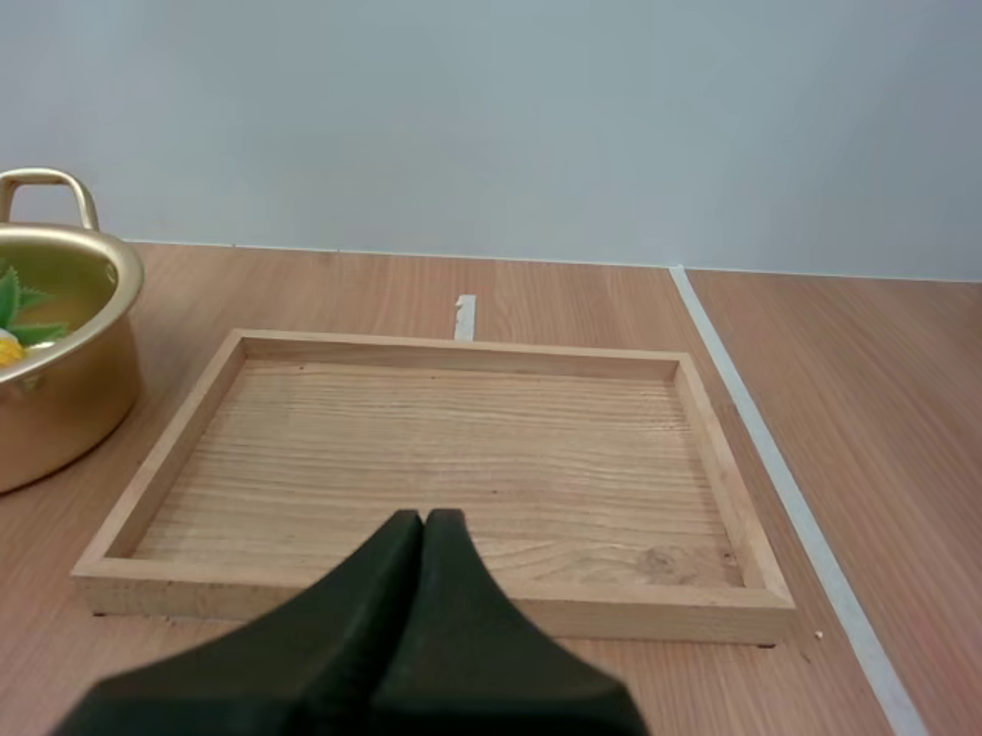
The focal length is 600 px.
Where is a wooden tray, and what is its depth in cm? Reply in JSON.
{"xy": [462, 358], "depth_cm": 33.4}
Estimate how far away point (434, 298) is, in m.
0.42
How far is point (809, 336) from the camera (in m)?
0.40
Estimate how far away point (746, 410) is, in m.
0.34
